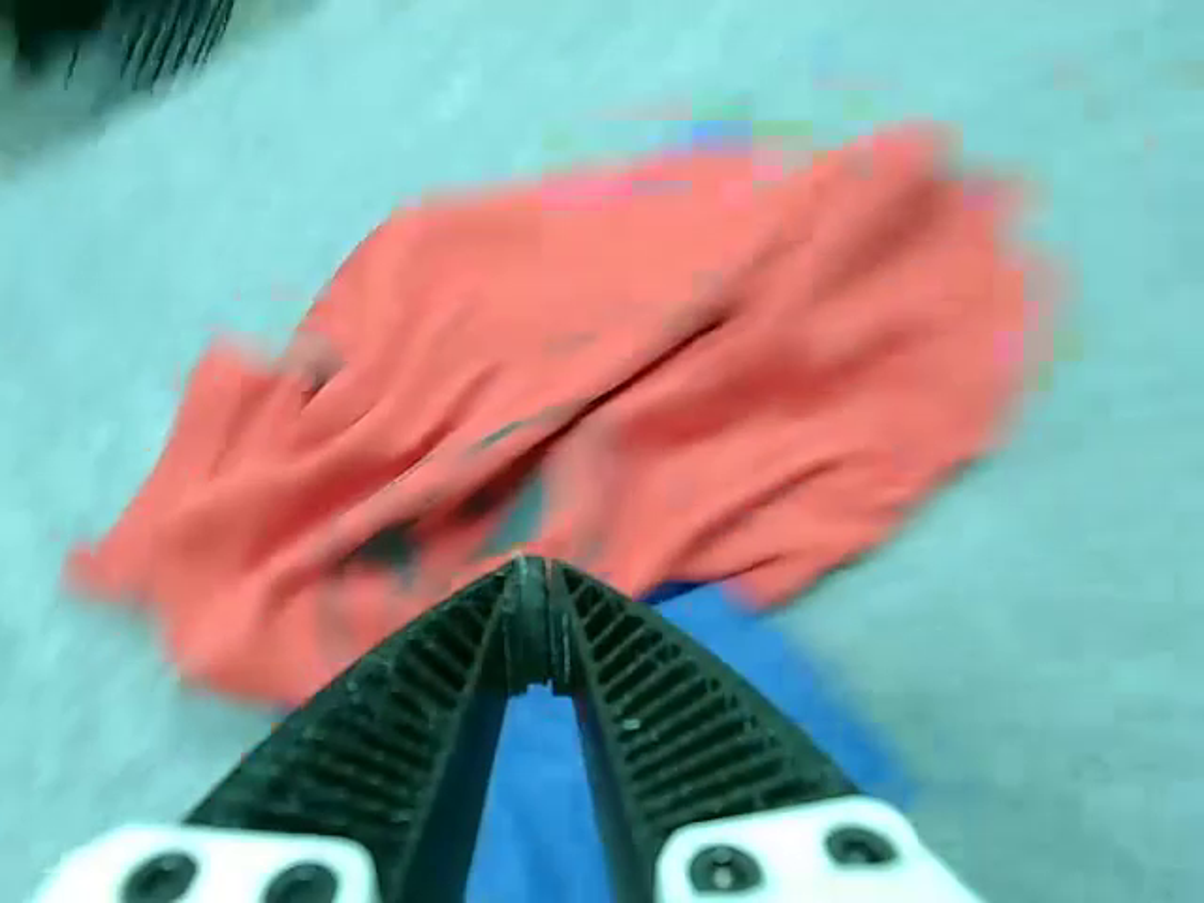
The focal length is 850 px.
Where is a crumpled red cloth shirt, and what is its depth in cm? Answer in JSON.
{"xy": [619, 358], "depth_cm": 28.9}
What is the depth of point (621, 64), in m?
0.34
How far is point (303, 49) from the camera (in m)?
0.36
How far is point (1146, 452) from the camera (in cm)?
28.9
